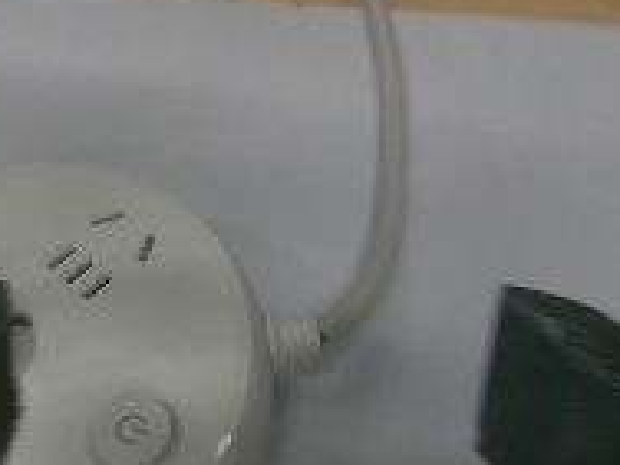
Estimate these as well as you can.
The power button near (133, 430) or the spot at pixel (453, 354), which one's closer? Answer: power button near (133, 430)
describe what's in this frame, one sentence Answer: A round white power socket unit with a power button and a pale cable sits on a whitish surface, with dark gripper fingers poking in at the left and right edges and a strip of wood colour along the top.
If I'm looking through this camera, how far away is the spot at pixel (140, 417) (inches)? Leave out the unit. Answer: 5.1
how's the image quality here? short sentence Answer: It's soft and a bit blurry, with dim, muted lighting.
